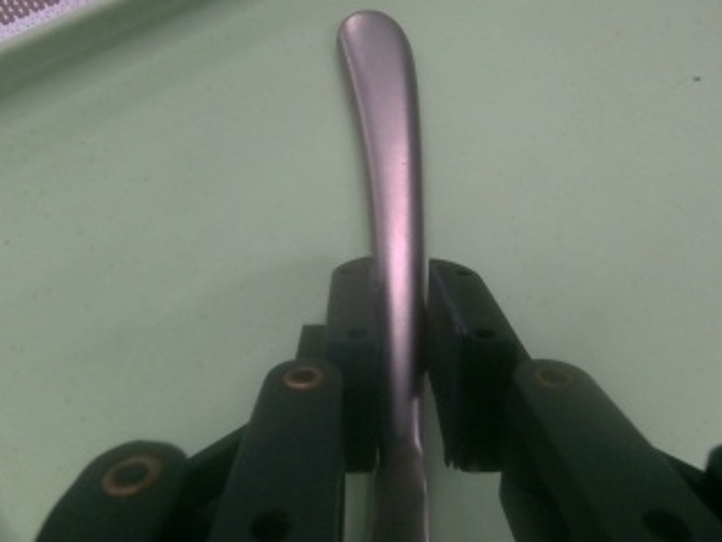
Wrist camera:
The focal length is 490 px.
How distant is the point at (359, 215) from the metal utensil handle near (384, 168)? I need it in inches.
Roughly 0.5 in

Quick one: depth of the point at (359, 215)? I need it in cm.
Roughly 11.7 cm

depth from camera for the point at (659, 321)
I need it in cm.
Roughly 12.5 cm

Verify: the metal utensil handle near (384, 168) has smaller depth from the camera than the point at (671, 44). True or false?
True

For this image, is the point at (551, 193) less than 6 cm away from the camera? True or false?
False

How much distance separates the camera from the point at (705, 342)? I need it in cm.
Roughly 12.6 cm

